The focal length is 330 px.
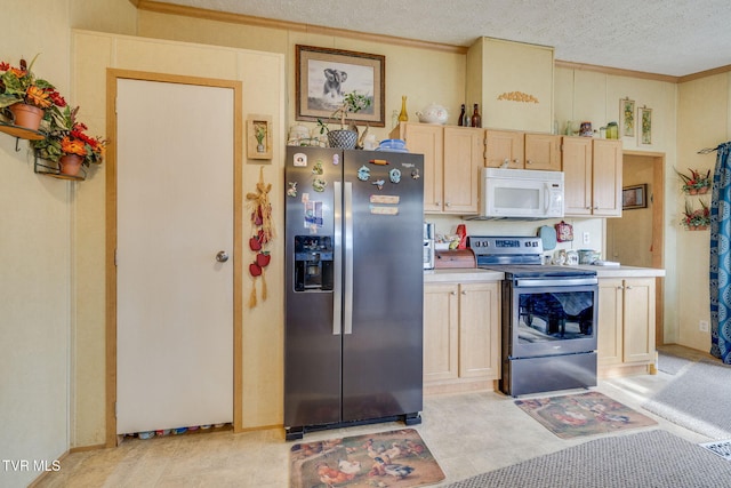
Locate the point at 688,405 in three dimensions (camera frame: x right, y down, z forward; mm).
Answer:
(2427, 1212, 2512)

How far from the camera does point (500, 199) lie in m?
3.01

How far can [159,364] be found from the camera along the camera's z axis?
206 centimetres

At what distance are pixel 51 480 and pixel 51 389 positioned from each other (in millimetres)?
449

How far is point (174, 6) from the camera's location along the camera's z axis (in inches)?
105

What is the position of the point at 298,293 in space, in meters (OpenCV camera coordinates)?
(-0.42, 0.31, 2.08)

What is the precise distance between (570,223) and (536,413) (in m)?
2.11

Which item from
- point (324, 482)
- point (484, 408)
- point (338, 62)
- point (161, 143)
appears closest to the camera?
point (324, 482)

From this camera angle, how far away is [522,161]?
10.2ft

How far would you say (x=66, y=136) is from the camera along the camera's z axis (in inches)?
66.5

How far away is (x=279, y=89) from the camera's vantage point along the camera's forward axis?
221 cm

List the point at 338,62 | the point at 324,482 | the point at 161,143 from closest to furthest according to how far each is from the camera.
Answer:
the point at 324,482, the point at 161,143, the point at 338,62

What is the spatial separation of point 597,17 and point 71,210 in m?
4.10

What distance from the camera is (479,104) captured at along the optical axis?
3135 mm

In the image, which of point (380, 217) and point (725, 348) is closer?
point (380, 217)

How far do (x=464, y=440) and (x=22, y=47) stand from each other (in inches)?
124

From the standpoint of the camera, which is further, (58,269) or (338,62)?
(338,62)

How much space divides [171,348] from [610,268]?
3.72 meters

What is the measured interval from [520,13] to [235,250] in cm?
291

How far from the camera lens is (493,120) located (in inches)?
123

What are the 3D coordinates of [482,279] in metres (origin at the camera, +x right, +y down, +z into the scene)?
(0.95, 0.29, 2.70)

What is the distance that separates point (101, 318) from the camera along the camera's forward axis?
1995 mm

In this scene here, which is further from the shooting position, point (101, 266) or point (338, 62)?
point (338, 62)
